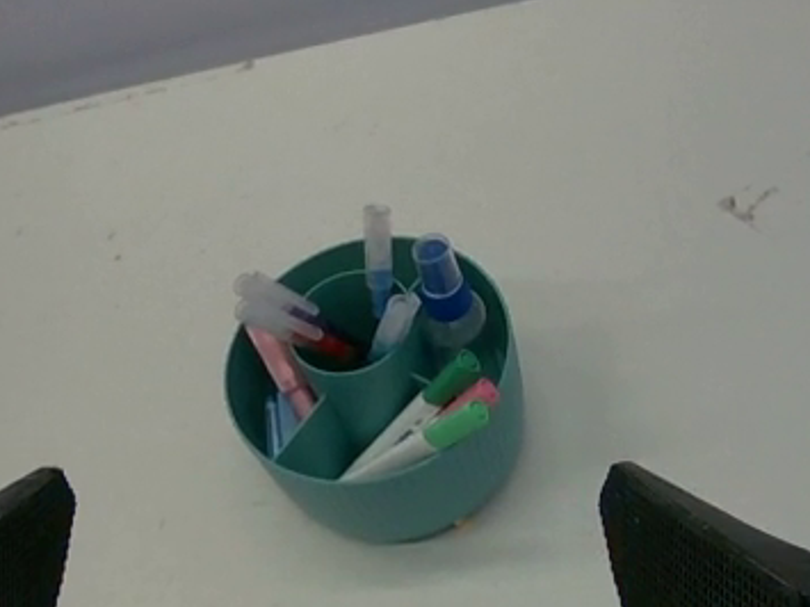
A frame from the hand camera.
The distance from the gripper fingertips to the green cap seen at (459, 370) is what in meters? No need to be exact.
0.26 m
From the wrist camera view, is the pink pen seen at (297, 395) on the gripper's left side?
yes
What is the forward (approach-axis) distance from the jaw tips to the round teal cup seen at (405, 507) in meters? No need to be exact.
0.14 m
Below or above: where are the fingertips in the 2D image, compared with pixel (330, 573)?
above
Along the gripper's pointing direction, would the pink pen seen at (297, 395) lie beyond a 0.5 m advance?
no
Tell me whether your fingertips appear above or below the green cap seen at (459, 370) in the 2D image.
below
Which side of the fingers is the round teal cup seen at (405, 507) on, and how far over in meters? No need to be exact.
right by 0.03 m
